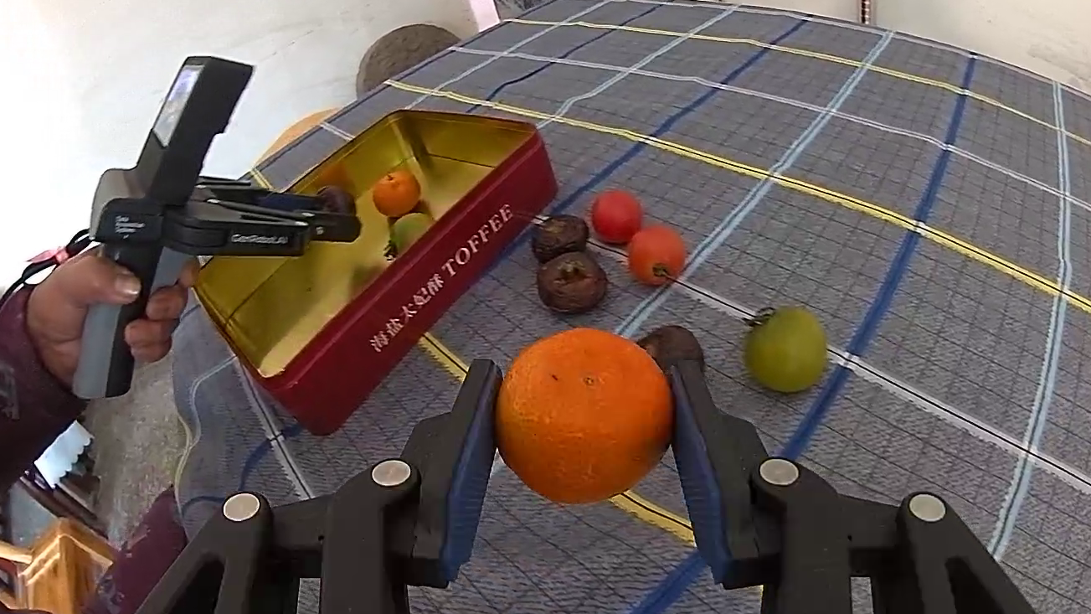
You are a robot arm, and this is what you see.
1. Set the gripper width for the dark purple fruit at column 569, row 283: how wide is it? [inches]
about 1.4in
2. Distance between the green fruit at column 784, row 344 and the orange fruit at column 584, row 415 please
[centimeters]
about 13.3cm
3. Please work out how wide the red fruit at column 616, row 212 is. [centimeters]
about 3.0cm
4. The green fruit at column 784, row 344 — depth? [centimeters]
about 19.8cm
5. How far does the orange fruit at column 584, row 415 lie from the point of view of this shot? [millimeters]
about 94mm
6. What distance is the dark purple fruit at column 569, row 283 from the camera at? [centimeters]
about 26.7cm
